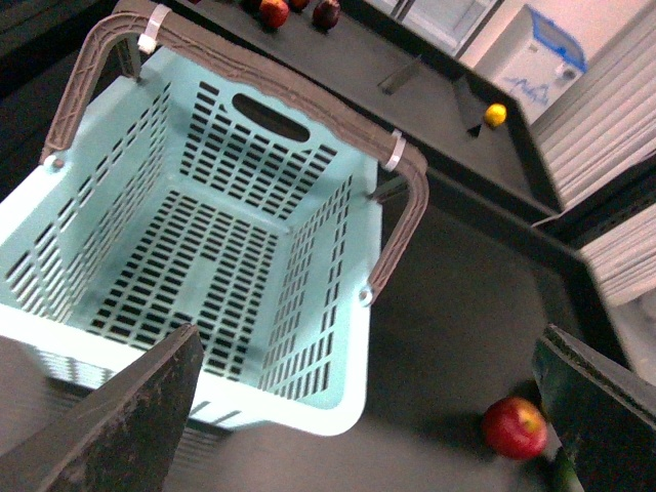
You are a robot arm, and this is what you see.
planar fingertip move to the handle at (195, 43) (millimetres; count right and down as positive)	-101, -53
the handle at (195, 43) distance along gripper axis (millimetres)	240
